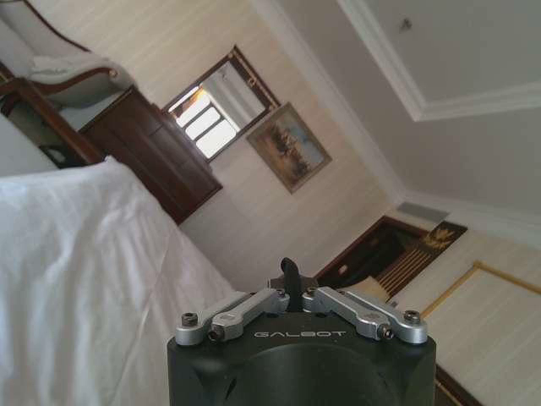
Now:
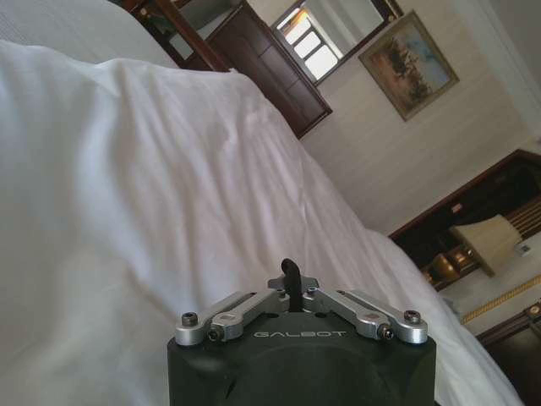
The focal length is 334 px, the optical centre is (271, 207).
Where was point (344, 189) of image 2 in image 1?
[241, 259]
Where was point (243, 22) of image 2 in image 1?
[132, 106]
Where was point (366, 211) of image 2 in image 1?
[263, 279]
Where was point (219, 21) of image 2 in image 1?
[108, 102]
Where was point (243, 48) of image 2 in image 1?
[133, 128]
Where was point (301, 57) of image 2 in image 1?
[192, 138]
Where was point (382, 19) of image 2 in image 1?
[264, 108]
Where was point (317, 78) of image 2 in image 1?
[208, 157]
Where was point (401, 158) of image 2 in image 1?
[291, 227]
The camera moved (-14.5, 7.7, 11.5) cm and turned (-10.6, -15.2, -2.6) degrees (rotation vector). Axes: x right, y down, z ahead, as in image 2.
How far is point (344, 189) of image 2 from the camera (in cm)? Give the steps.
In image 1: (241, 259)
Lens distortion: small
Corrected for the turn = (241, 259) rotated by (10.6, 15.2, 2.6) degrees = (329, 197)
Shift in x = 329 - 344 = -15 px
Pixels from centre = 329 - 271 = 58 px
Depth = (focal length * move right - pixels from centre * move ahead) / shift = (334 * (-14.5) - 58 * 11.5) / (-15) = (-4843 - 667) / (-15) = -5510 / (-15) = 367.3 cm
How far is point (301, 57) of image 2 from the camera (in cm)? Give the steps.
In image 1: (192, 138)
Lens distortion: small
Corrected for the turn = (192, 138) rotated by (10.6, 15.2, 2.6) degrees = (285, 71)
Shift in x = 285 - 301 = -16 px
Pixels from centre = 285 - 271 = 14 px
Depth = (focal length * move right - pixels from centre * move ahead) / shift = (334 * (-14.5) - 14 * 11.5) / (-16) = (-4843 - 161) / (-16) = -5004 / (-16) = 312.8 cm
